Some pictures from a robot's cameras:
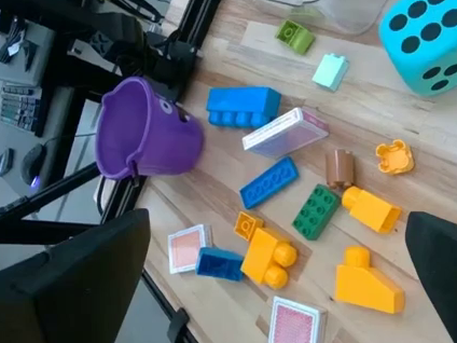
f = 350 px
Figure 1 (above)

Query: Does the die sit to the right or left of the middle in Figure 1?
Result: Right.
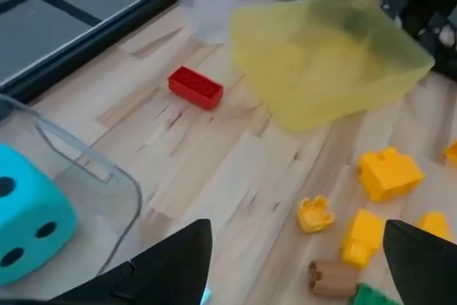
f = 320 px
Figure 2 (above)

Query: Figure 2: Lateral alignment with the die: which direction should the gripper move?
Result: Left.
